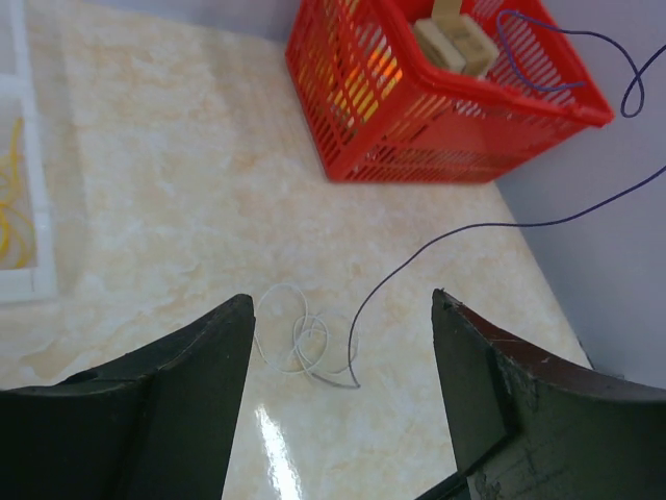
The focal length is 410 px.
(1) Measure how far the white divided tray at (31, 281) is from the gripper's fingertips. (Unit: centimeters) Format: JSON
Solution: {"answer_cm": 30.4}
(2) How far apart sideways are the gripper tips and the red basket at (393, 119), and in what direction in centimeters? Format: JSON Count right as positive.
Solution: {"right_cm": 5.9}
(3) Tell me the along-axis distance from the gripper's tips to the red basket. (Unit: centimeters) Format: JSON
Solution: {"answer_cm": 33.5}
